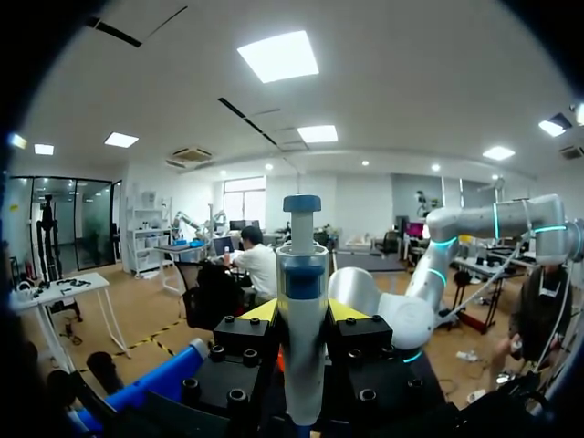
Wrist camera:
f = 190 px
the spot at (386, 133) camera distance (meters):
2.7
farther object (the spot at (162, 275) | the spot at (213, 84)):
spot at (162, 275)
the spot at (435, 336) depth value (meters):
1.5
